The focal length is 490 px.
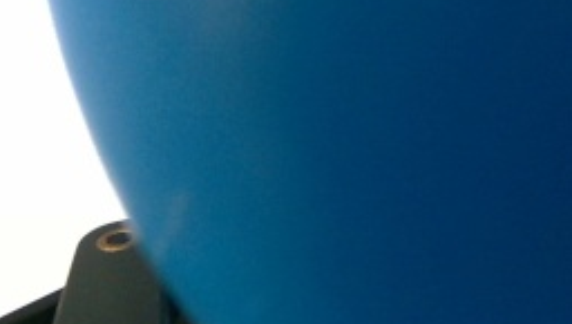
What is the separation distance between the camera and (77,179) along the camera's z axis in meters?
0.20

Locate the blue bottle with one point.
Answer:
(477, 103)

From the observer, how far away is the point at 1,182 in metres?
0.20

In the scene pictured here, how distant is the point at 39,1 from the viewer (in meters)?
0.25

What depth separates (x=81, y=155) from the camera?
7.93 inches

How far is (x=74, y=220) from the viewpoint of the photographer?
0.19 meters

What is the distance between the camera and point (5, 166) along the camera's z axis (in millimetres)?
201

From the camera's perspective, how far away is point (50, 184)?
19.5 cm

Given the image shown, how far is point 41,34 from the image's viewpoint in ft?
0.79
